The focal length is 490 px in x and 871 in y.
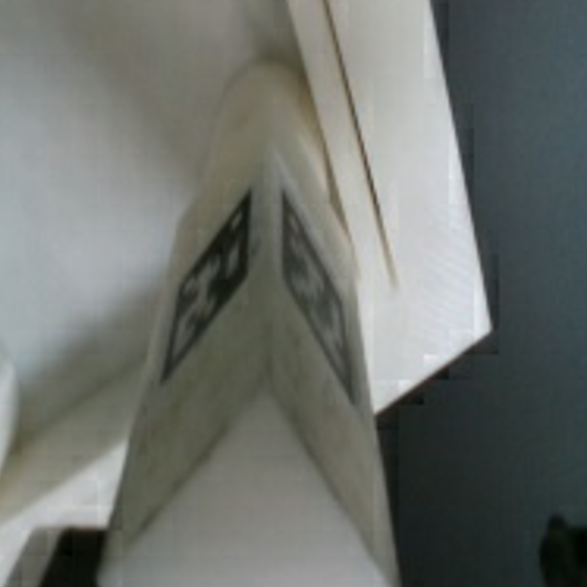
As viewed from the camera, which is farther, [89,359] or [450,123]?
[89,359]

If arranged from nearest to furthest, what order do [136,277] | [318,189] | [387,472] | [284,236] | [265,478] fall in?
[265,478] → [284,236] → [318,189] → [136,277] → [387,472]

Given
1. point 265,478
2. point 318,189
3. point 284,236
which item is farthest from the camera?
point 318,189

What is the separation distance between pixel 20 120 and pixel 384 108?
0.340ft

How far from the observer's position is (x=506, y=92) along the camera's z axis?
14.5cm

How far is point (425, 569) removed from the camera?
0.667 ft

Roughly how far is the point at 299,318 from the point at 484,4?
0.093 meters

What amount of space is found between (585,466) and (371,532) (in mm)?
154

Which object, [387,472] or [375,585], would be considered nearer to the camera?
[375,585]

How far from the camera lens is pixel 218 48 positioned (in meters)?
0.138

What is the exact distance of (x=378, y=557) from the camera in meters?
0.070

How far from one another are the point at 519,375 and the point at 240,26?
0.384 ft

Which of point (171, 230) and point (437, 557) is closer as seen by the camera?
point (171, 230)

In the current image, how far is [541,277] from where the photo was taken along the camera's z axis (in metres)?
0.163

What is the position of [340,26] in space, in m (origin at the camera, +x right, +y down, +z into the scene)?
(0.011, -0.034, 0.111)

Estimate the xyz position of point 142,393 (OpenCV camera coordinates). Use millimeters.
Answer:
(-27, 10, 89)

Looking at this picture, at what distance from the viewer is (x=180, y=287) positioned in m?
0.100

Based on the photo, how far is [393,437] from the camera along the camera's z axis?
0.598 ft

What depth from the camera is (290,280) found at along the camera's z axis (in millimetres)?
80

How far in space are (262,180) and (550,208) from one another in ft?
0.352

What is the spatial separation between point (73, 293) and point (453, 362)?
12.8 centimetres

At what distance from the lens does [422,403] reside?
7.00 inches

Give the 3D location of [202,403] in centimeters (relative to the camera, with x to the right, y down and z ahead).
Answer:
(-1.3, 0.9, 7.0)
